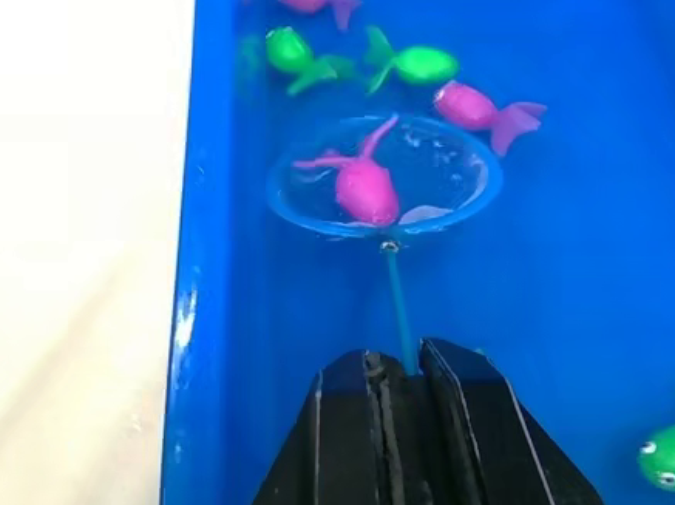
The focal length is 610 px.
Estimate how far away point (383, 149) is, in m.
0.193
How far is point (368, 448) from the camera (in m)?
0.064
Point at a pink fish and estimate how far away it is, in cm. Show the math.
Location: (462, 105)
Endpoints: (436, 107), (529, 132)
Size in pixels = √((529 − 436)² + (132 − 107)²) = 96 px
True size ≈ 3.4 cm
Depth = focal length × true size / size in pixels = 610 × 3.4 / 96 = 21.6 cm
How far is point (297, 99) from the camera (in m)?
0.218
